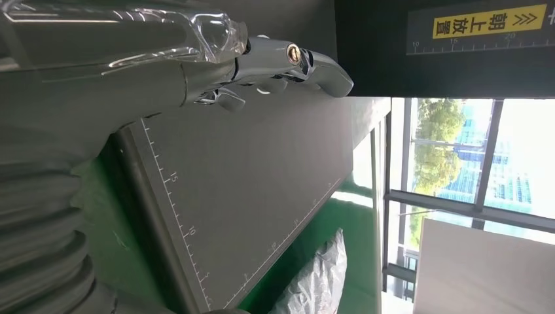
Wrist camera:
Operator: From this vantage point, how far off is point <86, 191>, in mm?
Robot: 182 millimetres
